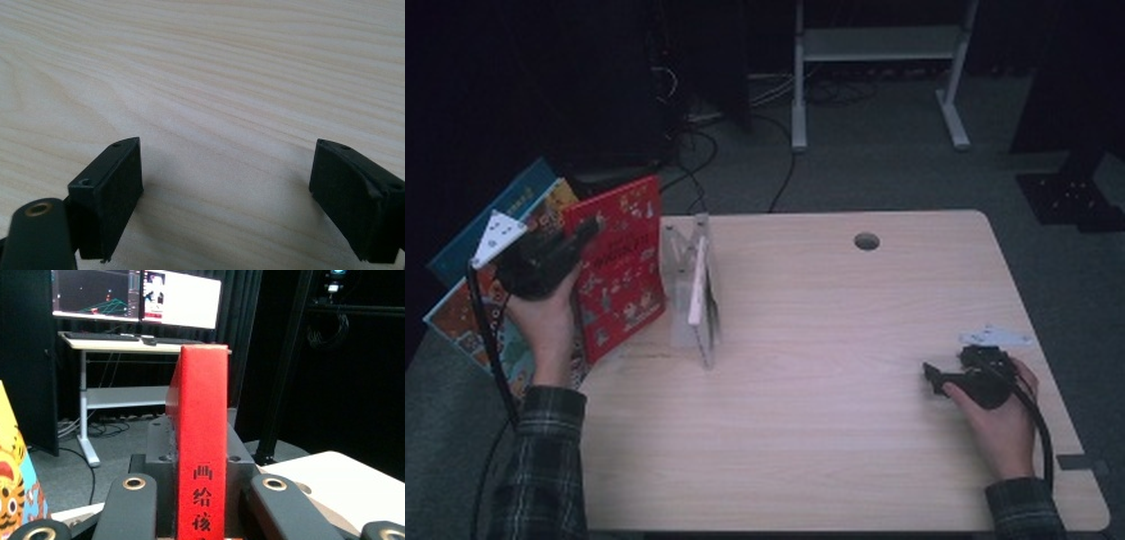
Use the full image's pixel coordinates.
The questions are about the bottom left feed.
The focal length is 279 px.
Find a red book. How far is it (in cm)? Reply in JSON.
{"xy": [203, 453], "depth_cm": 7.1}
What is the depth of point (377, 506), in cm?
51.2
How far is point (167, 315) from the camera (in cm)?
191.5
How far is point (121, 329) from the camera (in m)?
1.974
